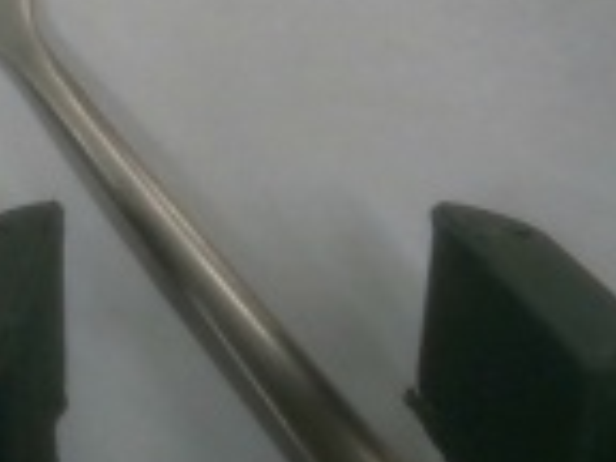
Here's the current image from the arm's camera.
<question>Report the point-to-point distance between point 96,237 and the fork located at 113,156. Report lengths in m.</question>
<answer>Roughly 0.011 metres</answer>
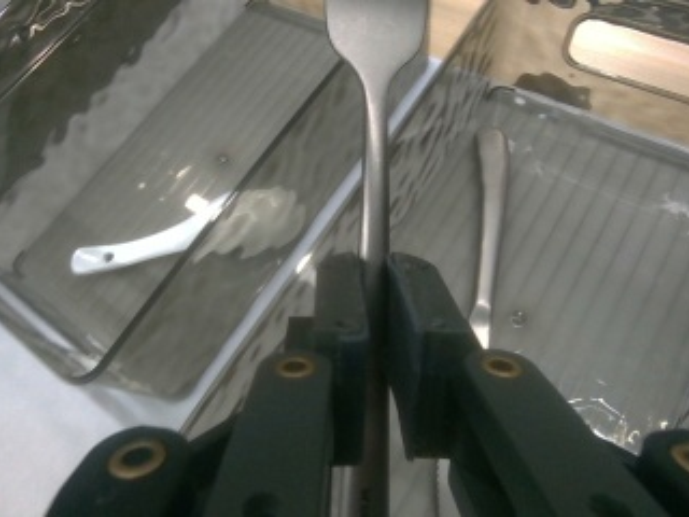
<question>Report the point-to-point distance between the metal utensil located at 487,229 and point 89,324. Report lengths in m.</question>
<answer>Roughly 0.223 metres</answer>
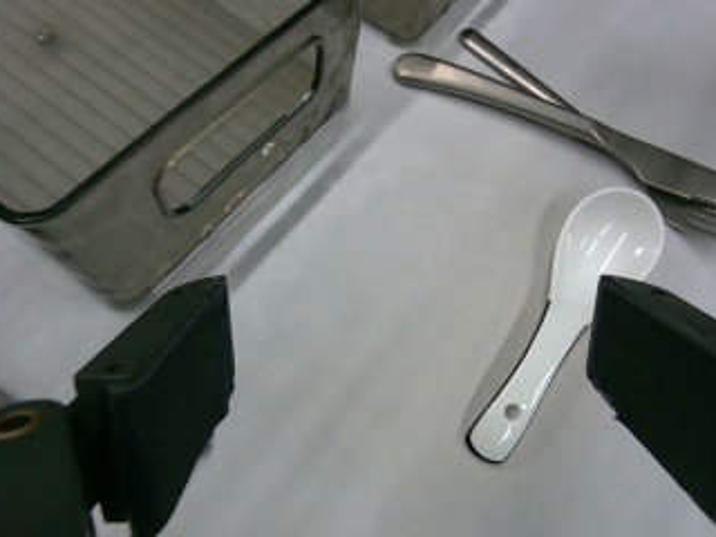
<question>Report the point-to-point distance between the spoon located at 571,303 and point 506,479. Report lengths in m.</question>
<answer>Roughly 0.082 metres</answer>
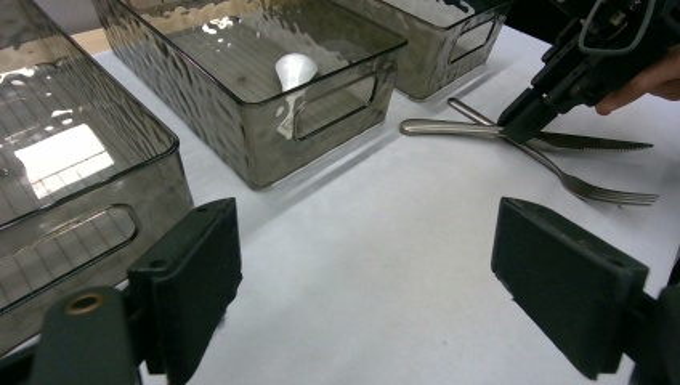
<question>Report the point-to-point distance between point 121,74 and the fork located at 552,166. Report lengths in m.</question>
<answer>Roughly 0.407 metres</answer>
